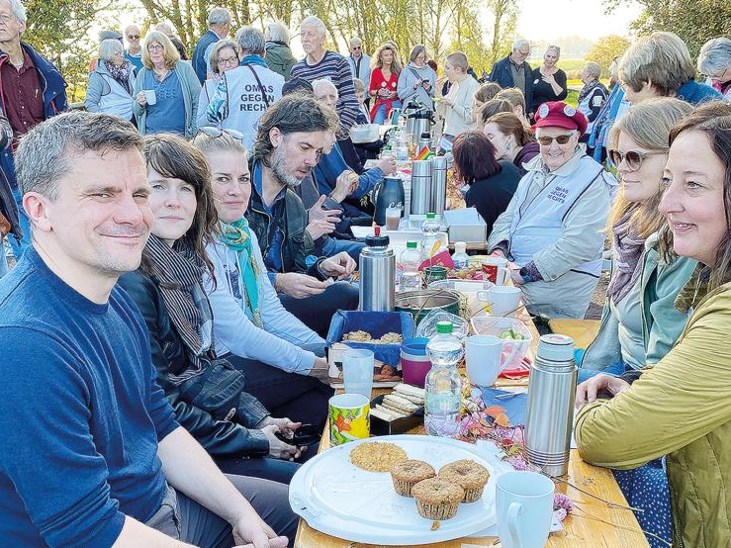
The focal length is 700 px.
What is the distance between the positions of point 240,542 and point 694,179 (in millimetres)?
1500

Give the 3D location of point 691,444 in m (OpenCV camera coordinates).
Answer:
(0.78, 0.41, 1.64)

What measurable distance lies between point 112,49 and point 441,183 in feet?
16.7

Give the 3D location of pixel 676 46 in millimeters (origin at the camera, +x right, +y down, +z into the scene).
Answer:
(1849, -1352, 4108)

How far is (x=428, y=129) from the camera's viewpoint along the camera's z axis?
8125 millimetres

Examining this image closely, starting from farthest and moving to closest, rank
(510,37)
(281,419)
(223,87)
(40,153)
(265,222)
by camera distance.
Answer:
(510,37), (223,87), (265,222), (281,419), (40,153)

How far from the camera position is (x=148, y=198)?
1.68 metres

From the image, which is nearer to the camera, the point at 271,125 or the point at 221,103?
the point at 271,125

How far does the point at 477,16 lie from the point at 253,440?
24.6m

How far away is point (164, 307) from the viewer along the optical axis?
2153mm

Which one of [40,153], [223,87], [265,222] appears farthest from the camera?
[223,87]

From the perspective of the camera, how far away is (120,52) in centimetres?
831

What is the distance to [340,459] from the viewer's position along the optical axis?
65.7 inches

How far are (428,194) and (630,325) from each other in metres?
2.45

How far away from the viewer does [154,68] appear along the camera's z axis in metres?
7.36

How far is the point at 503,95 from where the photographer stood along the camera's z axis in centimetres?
671

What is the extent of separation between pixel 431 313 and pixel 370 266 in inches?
12.8

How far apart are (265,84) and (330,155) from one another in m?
1.29

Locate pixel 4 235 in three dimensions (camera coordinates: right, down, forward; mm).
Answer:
(-1868, -198, 3717)

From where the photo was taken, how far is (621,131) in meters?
2.74

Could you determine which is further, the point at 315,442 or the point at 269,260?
the point at 269,260

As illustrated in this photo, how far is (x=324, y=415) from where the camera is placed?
282cm
